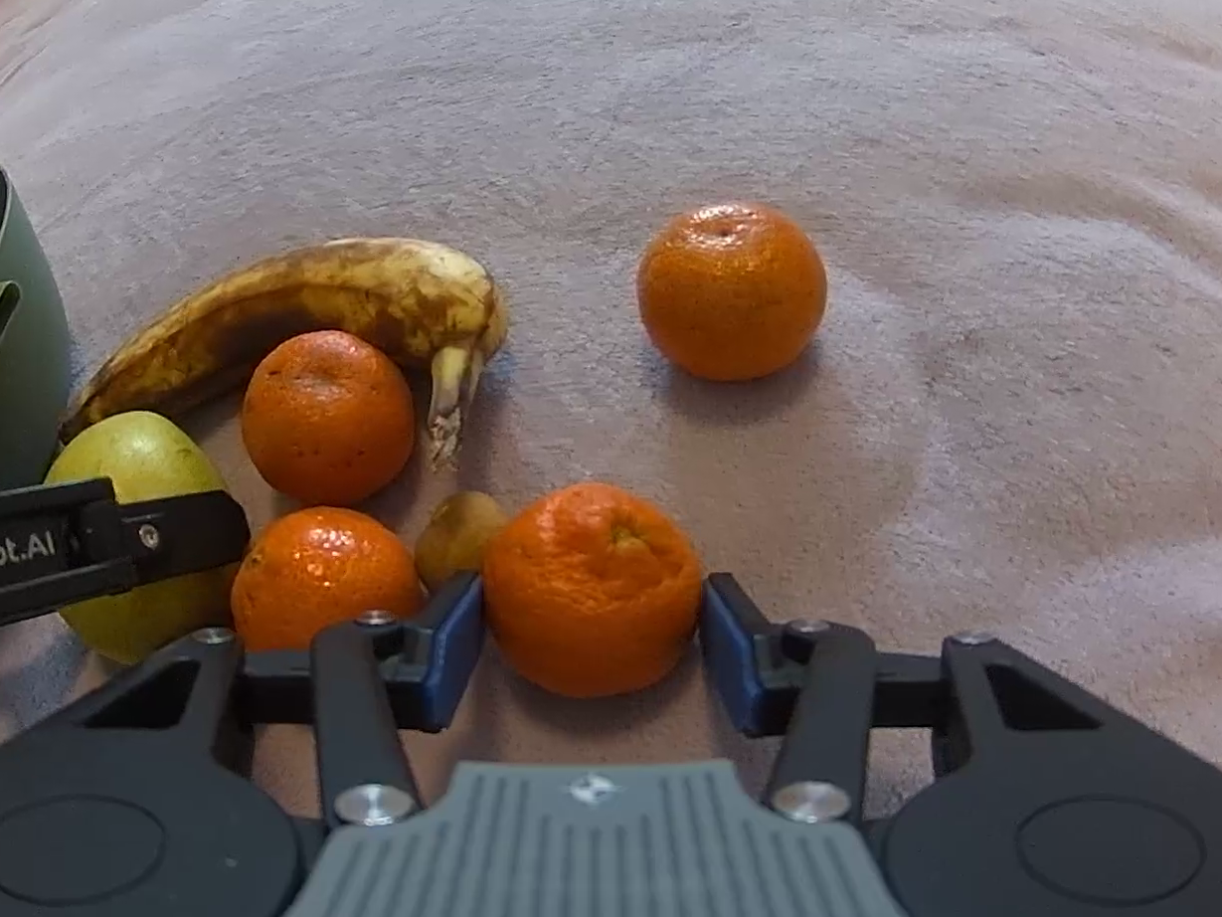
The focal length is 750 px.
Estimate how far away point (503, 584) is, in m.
0.128
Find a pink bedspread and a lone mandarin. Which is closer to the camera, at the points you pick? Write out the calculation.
Pink bedspread: at (805, 43), depth ≈ 27.6 cm
Lone mandarin: at (731, 291), depth ≈ 17.3 cm
Compare the depths: 17.3 < 27.6
Closer: lone mandarin
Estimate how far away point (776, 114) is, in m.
0.252
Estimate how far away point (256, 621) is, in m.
0.154
